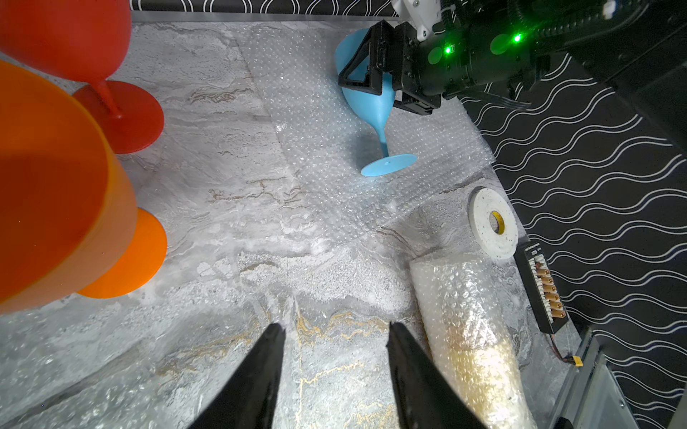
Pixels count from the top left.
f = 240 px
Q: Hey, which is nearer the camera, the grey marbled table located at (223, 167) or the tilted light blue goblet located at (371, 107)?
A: grey marbled table
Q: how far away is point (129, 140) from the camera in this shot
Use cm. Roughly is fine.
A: 23
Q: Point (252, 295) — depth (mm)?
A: 248
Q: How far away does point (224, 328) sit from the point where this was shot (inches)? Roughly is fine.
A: 9
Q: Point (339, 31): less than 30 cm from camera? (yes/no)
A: No.
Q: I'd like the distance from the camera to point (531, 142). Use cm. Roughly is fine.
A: 48
